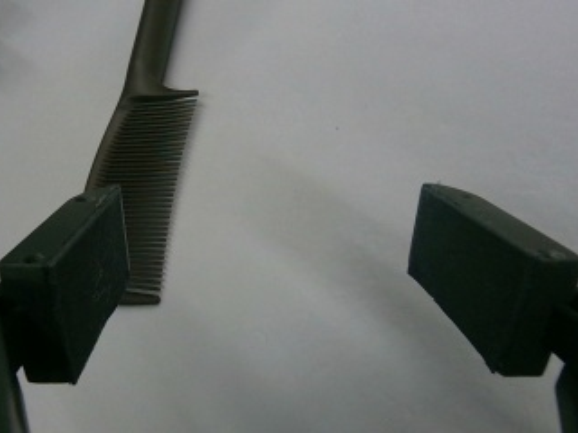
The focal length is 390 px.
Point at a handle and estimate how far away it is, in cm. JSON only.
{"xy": [150, 56], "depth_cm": 20.9}
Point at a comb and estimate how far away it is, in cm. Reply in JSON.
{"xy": [136, 163], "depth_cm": 18.9}
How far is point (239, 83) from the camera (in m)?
0.194
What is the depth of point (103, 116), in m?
0.223
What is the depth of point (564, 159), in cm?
12.5
